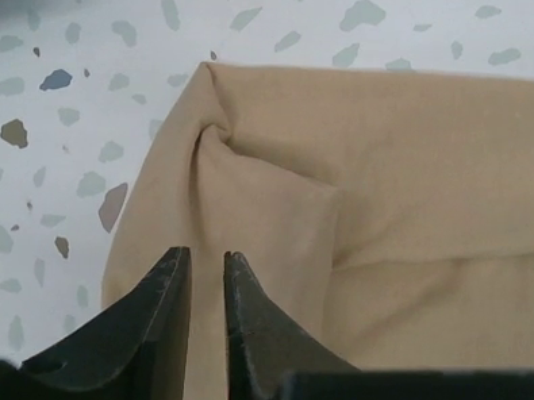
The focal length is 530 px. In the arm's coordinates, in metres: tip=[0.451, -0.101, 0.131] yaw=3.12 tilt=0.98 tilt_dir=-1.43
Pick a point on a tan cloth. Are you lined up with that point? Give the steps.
Tan cloth: at (435, 220)
Going straight down, the gripper lands at: (268, 251)
Error right in the picture ~ 0.078 m
Error up in the picture ~ 0.015 m
Picture right, in the arm's axes = (cos(yaw), sin(yaw)) = (cos(3.12), sin(3.12)) = (-1.000, 0.022)
Picture up, in the arm's axes = (-sin(yaw), cos(yaw)) = (-0.022, -1.000)
Move = error right * picture right + error up * picture up = 0.078 * (-1.000, 0.022) + 0.015 * (-0.022, -1.000) = (-0.078, -0.013) m
New position = tip + move = (0.451, -0.101) + (-0.078, -0.013) = (0.373, -0.114) m
Distance to move = sqrt((-0.078)**2 + (-0.013)**2) = 0.079 m
Lined up (within 0.02 m)? 0.079 >= 0.02, so no
